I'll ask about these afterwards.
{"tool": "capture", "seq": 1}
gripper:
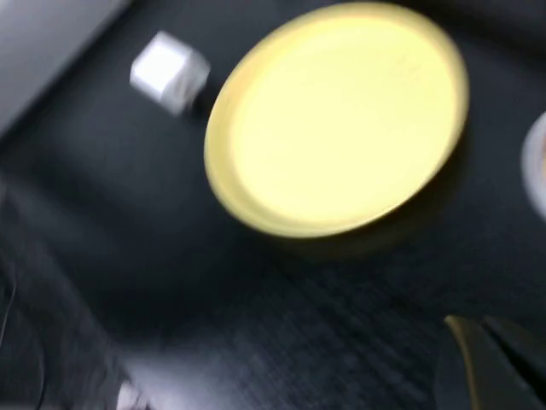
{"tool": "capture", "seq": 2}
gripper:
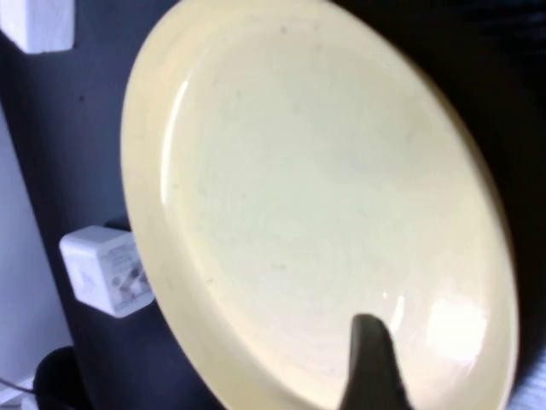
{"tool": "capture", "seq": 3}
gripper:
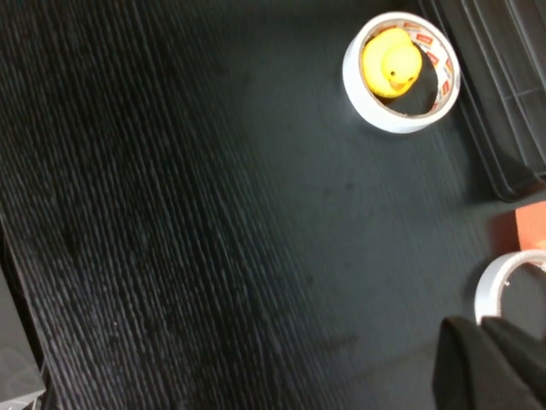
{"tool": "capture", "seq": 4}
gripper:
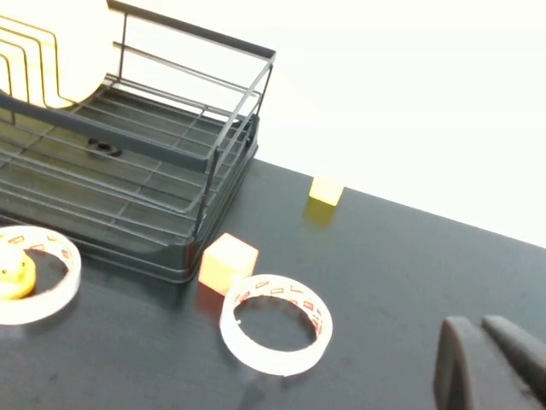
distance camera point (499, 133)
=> 63.5 centimeters
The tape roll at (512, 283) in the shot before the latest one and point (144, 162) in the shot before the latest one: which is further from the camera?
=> The tape roll at (512, 283) in the shot before the latest one
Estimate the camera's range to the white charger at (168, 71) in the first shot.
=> 43.8 centimeters
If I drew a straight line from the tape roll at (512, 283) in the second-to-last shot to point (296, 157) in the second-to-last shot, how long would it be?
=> 20.1 centimeters
